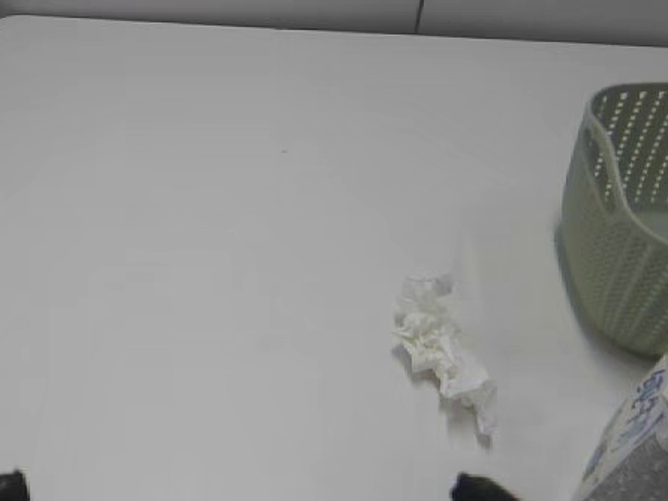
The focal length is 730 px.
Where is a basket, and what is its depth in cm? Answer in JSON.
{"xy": [638, 278], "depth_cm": 37.5}
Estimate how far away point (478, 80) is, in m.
0.609
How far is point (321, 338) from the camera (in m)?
0.437
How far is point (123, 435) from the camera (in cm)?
39.5
